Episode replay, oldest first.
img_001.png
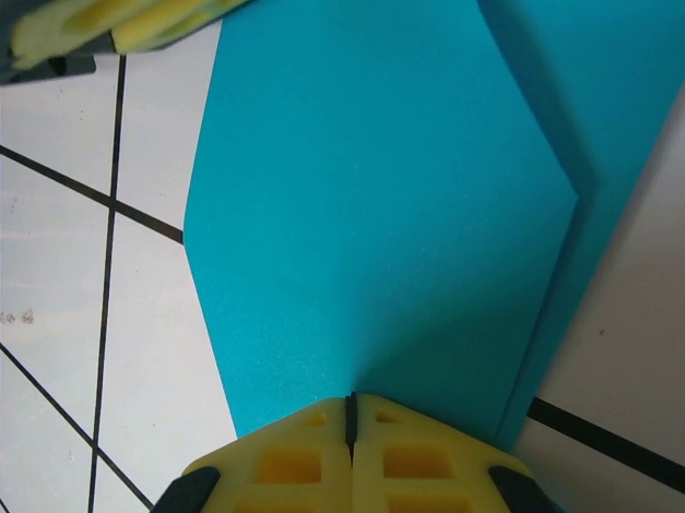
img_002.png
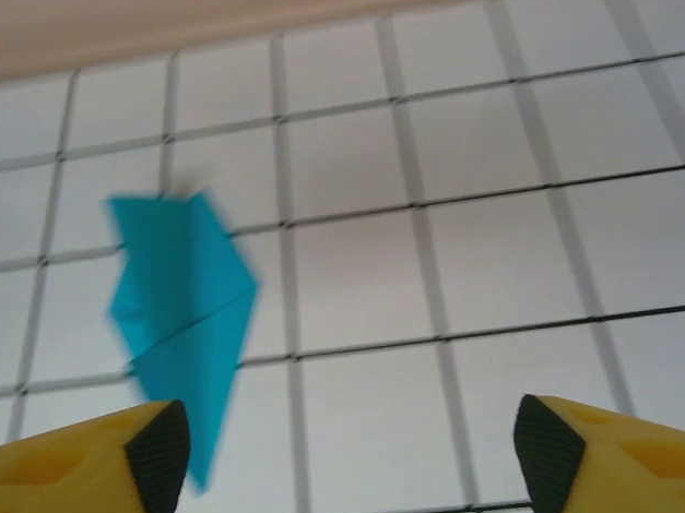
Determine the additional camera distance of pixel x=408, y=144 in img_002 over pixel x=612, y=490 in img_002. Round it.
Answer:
0.28 m
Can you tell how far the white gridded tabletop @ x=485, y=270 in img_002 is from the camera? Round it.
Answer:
0.30 m
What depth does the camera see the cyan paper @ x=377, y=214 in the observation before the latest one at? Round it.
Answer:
0.09 m
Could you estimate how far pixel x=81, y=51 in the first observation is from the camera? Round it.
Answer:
0.08 m
